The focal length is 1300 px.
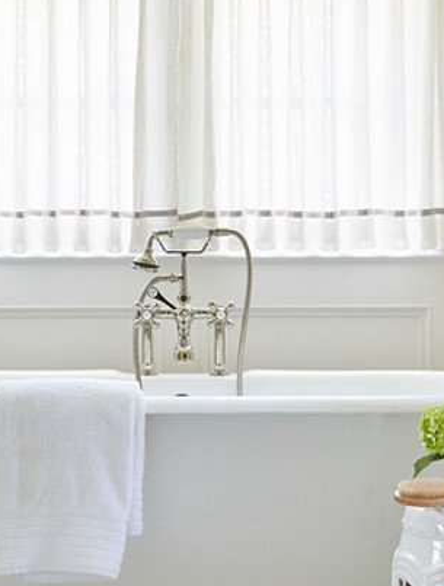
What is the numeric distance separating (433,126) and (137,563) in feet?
4.68

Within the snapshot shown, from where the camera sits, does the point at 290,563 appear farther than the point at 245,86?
No

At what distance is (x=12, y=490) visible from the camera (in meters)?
2.77

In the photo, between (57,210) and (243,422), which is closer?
(243,422)

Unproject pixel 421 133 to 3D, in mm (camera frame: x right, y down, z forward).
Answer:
(547, -436, 3553)

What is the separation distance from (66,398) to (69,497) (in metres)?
0.20

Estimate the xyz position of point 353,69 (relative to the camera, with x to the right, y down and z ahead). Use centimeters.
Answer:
(36, -61, 355)

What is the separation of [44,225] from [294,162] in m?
0.71

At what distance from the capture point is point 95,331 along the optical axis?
3.62 meters

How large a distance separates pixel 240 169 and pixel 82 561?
1.24 metres

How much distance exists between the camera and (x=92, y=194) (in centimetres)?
356

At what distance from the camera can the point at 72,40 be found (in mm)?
3553

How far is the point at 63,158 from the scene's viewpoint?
140 inches

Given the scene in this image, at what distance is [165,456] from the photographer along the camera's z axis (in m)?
2.88

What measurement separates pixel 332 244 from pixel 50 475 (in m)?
1.17

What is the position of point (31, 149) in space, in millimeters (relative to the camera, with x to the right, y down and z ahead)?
(-525, -393, 3554)

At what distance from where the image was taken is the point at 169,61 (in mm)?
3549

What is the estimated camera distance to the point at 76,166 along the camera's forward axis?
356 centimetres

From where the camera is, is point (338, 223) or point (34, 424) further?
point (338, 223)

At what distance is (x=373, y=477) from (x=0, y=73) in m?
1.51

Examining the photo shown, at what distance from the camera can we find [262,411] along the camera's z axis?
283 cm
